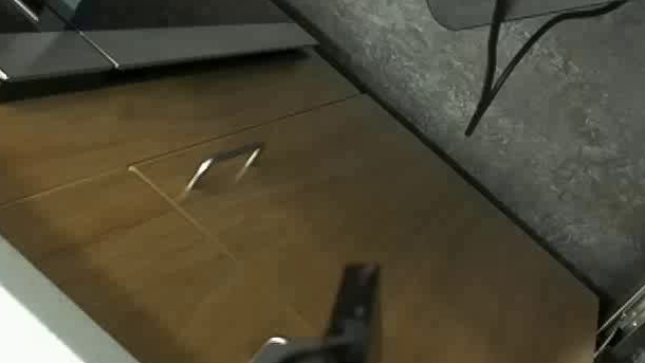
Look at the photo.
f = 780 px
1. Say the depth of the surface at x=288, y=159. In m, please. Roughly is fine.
about 0.84 m
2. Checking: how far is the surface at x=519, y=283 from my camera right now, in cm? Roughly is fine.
about 96 cm
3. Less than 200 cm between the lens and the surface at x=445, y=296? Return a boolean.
true
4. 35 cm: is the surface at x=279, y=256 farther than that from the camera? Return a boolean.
true
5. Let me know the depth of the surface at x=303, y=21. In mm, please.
about 1321 mm
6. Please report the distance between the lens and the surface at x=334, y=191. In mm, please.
about 847 mm
